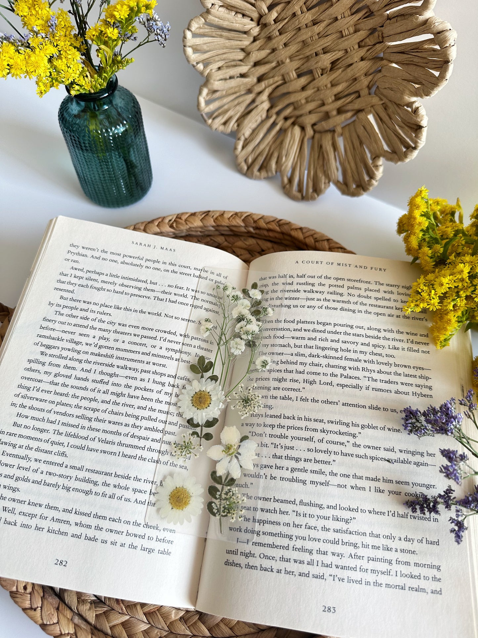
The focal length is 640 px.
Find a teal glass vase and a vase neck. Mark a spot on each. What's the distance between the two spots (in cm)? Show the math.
Teal glass vase: at (108, 144), depth ≈ 41.6 cm
Vase neck: at (97, 96), depth ≈ 38.5 cm
Offset in the image plane ≈ 2.1 cm
Depth offset = 41.6 − 38.5 = 3.1 cm
Total distance = √(offset in the image plane² + depth offset²) = √(2.1² + 3.1²) = 3.7 cm
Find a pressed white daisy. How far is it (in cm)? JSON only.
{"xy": [233, 453], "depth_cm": 35.9}
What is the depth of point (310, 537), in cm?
33.9
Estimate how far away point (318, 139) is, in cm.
45.4
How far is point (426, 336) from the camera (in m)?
0.384
